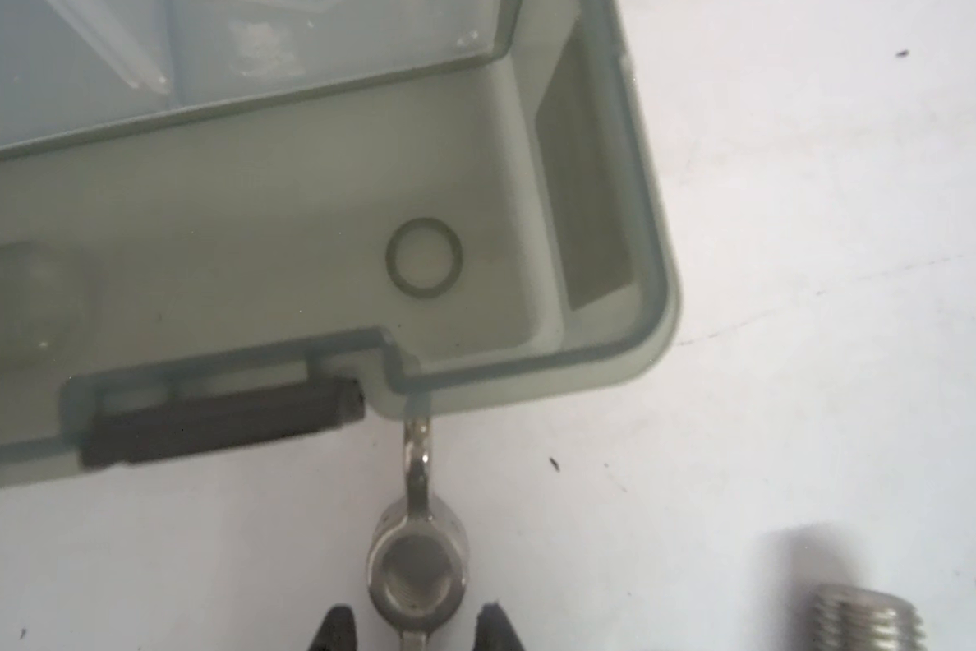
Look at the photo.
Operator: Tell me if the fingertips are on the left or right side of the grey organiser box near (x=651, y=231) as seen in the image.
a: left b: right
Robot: a
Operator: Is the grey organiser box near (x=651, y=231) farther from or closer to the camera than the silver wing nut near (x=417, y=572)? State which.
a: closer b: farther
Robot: a
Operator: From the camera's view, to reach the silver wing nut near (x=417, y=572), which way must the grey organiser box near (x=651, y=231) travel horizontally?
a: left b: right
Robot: a
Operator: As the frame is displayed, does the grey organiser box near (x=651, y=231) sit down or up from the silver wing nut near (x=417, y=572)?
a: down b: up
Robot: b
